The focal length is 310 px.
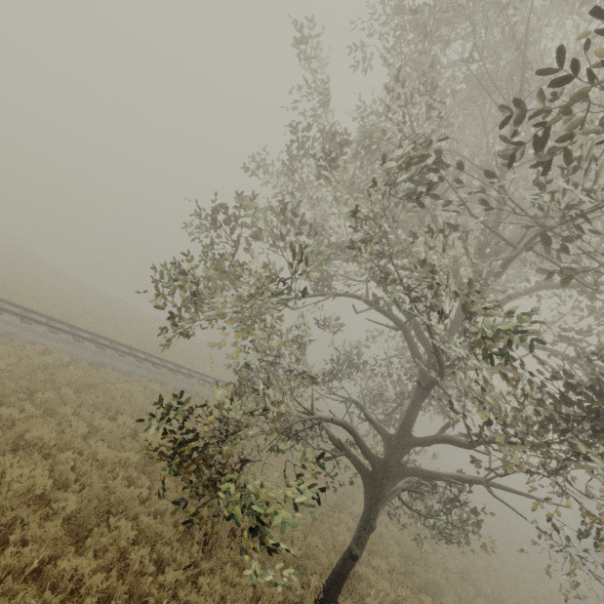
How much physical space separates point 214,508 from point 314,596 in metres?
3.39

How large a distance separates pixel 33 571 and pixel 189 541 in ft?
9.13

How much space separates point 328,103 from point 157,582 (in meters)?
11.0

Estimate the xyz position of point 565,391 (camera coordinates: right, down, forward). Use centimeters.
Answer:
(434, 147, 514)

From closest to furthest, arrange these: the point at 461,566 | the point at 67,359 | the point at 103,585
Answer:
the point at 103,585, the point at 67,359, the point at 461,566

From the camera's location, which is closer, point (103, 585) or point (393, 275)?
point (103, 585)

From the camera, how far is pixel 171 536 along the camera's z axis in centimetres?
711

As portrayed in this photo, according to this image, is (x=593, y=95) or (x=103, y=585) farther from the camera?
(x=593, y=95)

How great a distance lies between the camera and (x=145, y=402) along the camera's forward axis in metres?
13.6

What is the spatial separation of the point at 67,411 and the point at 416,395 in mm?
10264

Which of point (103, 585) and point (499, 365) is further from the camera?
point (103, 585)

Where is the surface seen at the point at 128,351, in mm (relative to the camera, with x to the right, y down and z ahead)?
(-9617, 2740, 17360)

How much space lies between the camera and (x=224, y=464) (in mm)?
5878

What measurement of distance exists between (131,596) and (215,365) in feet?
93.0

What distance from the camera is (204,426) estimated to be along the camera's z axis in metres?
5.67

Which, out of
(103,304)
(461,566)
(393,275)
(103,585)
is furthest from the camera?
(103,304)

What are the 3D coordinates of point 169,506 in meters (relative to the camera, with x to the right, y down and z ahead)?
(-3.35, 5.17, 7.94)

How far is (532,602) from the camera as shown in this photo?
15.0 m

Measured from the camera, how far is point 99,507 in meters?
6.94

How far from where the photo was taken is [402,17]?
700 cm

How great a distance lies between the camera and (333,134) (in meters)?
7.11
